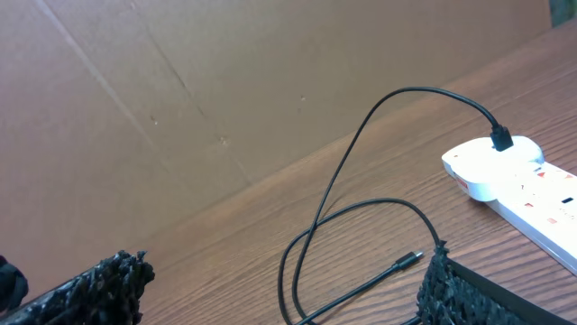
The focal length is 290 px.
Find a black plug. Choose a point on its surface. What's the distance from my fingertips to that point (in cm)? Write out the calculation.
Where the fingertips would meet: at (285, 268), depth ≈ 9.5 cm
Black plug: at (501, 138), depth ≈ 26.9 cm
Forward = object depth − fingertip depth = 26.9 − 9.5 = 17.4 cm
Right of the fingertips ≈ 20.0 cm
Down from the fingertips ≈ -5.6 cm
Total distance = √(forward² + right² + down²) = √(17.4² + 20.0² + (-5.6)²) = 27.1 cm
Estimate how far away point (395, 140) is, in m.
0.504
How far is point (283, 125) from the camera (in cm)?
61.9
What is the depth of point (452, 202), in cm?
33.0
